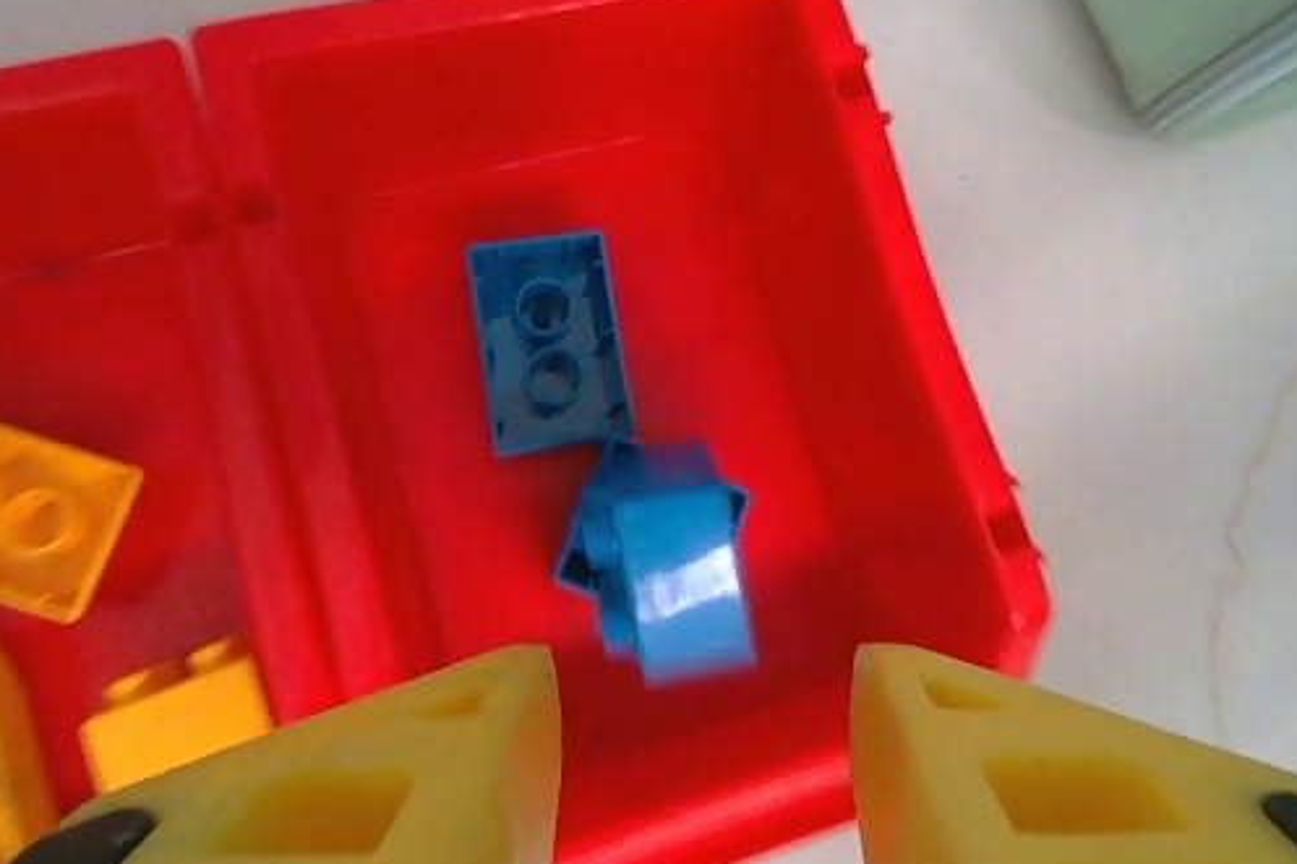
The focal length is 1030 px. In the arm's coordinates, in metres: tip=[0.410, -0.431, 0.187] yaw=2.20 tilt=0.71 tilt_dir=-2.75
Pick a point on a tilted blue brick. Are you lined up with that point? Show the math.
Tilted blue brick: at (666, 586)
Spot straight below the gripper: (576, 619)
Offset right in the picture ≈ 0.014 m
Offset up in the picture ≈ 0.008 m
Picture right, in the arm's axes = (cos(yaw), sin(yaw)) = (cos(2.20), sin(2.20)) = (-0.589, 0.808)
Picture up, in the arm's axes = (-sin(yaw), cos(yaw)) = (-0.808, -0.589)
Move = offset right × picture right + offset up × picture up = 0.014 × (-0.589, 0.808) + 0.008 × (-0.808, -0.589) = (-0.015, 0.007) m
New position = tip + move = (0.410, -0.431) + (-0.015, 0.007) = (0.395, -0.424) m
Distance to move = √((-0.015)² + 0.007²) = 0.017 m
Lined up (within 0.02 m)? 0.017 < 0.02, so yes
